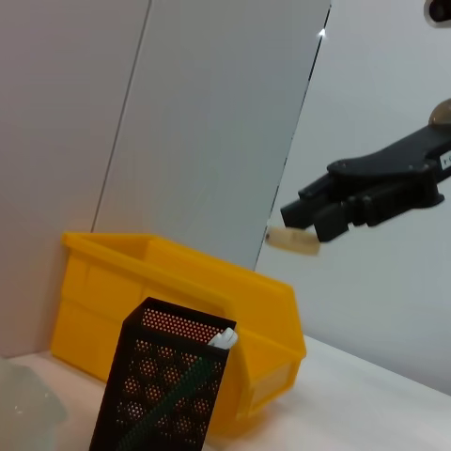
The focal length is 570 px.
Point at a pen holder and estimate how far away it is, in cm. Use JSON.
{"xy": [167, 371], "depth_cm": 37.0}
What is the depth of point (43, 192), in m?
0.498
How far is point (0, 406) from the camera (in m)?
0.368
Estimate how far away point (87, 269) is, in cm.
52.3
